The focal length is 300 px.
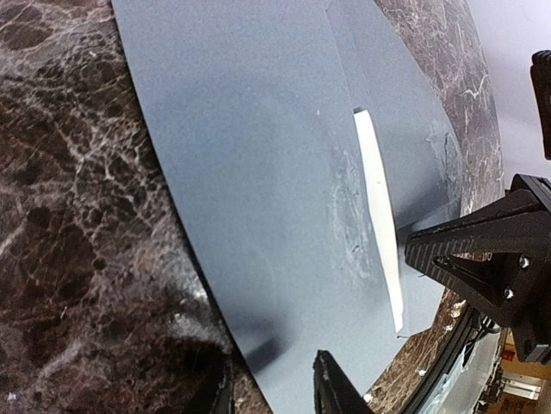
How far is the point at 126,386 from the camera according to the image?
0.240ft

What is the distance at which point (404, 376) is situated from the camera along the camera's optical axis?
0.186 m

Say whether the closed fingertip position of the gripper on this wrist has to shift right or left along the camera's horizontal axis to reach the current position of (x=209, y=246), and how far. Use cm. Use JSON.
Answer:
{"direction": "left", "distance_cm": 2.0}

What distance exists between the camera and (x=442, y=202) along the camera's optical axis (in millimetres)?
156

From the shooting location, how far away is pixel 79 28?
0.061m

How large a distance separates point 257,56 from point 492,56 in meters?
0.513

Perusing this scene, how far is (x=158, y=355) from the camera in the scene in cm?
8.0

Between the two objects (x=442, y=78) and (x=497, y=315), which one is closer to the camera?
(x=497, y=315)

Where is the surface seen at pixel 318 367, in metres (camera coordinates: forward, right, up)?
(0.085, 0.016, -0.052)

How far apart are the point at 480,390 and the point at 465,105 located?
2.416 ft

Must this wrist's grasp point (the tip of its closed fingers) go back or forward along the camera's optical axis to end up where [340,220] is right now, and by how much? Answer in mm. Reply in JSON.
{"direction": "forward", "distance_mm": 28}

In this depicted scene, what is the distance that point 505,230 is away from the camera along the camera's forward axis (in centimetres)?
10.7

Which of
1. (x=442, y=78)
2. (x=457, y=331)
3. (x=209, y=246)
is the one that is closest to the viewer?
(x=209, y=246)

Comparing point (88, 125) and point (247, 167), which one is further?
point (247, 167)

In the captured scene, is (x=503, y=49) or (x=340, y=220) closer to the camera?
(x=340, y=220)

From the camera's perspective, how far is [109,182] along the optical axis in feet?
0.233

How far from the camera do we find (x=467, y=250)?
121 millimetres

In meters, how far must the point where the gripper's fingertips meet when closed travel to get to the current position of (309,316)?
0.027

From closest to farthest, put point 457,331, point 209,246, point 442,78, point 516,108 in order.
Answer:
point 209,246
point 442,78
point 457,331
point 516,108

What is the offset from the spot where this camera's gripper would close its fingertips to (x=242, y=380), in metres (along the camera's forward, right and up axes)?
(0.006, -0.012, -0.011)

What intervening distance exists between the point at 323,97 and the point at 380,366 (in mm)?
157

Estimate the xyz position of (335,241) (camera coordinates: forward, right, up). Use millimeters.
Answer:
(119, 28, -14)

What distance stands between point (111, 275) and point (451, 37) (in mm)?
349

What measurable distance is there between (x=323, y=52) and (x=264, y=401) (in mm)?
149

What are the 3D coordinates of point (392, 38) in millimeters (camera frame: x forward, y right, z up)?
(146, 74, 101)

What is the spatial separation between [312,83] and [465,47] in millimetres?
311

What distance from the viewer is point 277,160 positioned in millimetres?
100
